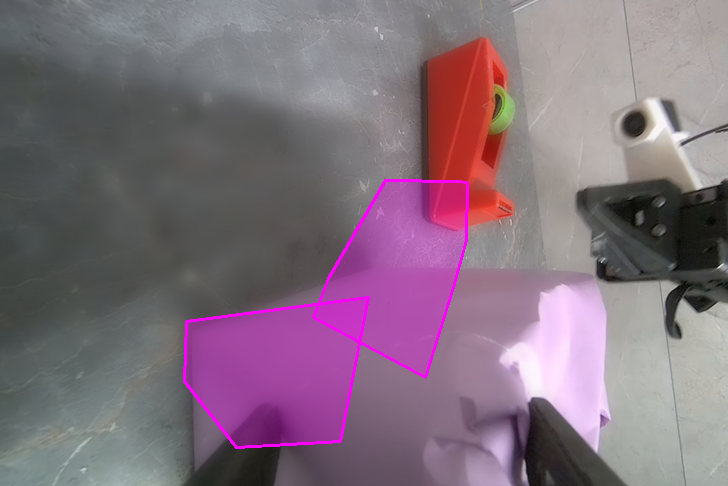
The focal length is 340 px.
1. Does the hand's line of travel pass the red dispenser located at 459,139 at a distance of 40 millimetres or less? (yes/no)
no
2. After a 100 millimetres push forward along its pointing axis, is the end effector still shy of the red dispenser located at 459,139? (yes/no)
yes
